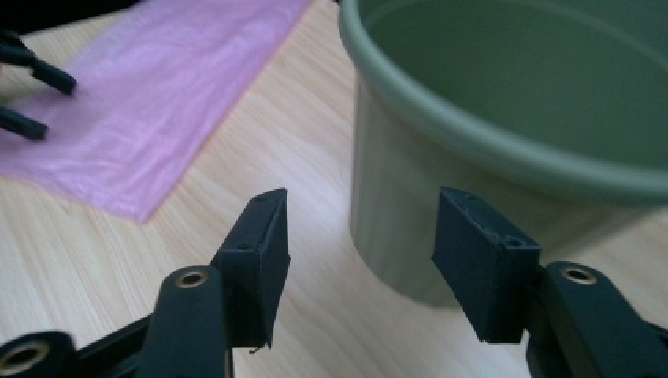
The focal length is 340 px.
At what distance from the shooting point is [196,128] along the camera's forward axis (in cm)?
38.0

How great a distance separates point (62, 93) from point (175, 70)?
0.13 metres

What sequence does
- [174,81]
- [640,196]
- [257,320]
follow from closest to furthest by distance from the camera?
[257,320], [640,196], [174,81]

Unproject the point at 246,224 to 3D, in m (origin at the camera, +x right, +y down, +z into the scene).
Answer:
(-0.021, 0.008, 0.082)

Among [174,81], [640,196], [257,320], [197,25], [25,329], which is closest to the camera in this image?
[257,320]

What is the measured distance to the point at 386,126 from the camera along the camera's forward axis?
156 mm

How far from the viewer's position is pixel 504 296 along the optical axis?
73 mm

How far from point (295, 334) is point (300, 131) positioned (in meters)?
0.22

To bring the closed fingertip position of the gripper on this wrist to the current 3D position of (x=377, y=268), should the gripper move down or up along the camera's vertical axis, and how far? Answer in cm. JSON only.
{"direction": "down", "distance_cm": 5.6}

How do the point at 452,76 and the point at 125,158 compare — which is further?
the point at 125,158

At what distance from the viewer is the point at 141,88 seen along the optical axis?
41.1 cm

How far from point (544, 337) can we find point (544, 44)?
0.880ft

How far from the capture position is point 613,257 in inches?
12.68

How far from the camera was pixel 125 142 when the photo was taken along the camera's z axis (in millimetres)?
359

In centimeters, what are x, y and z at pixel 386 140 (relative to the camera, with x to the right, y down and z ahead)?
(2.6, -2.3, 16.3)

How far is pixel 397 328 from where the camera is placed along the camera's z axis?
0.881ft

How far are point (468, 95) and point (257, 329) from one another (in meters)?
0.29

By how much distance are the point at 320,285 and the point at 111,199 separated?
21.2 centimetres

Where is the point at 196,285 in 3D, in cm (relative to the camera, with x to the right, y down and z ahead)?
(-2.5, 1.8, 6.3)

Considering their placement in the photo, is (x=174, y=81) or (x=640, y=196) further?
(x=174, y=81)

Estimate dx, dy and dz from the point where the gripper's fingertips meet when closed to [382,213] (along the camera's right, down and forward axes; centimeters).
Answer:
(2.1, 0.6, 9.9)

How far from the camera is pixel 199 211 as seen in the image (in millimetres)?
317

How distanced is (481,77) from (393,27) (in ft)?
0.33

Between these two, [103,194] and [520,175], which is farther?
[103,194]

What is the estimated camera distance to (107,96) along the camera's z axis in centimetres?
39.9

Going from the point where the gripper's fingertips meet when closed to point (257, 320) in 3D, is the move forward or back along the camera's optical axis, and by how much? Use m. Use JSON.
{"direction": "back", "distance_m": 0.039}

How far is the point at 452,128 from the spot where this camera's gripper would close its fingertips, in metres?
0.05
